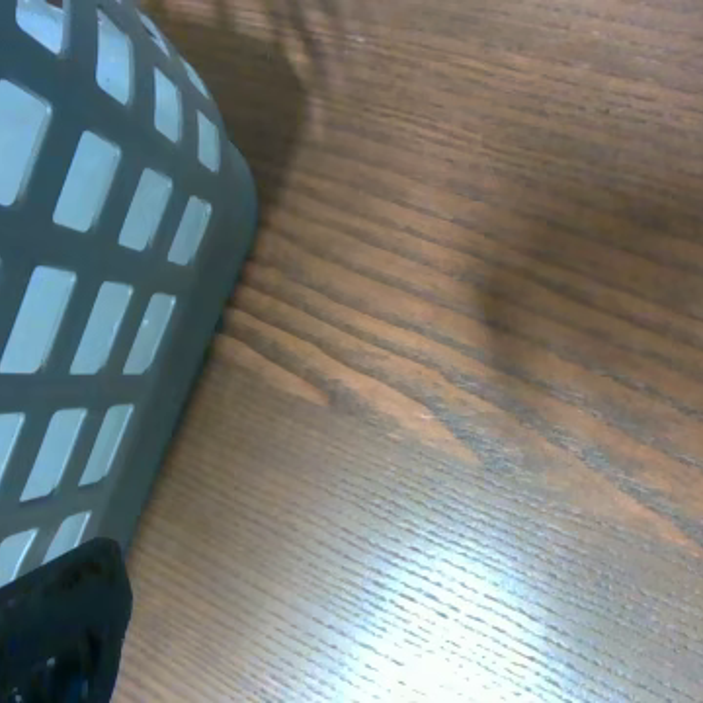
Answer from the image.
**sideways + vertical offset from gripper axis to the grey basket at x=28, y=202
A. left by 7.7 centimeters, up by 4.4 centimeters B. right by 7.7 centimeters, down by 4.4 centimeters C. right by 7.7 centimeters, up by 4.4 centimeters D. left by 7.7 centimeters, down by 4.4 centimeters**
A

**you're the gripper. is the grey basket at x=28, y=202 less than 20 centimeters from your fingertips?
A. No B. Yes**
B

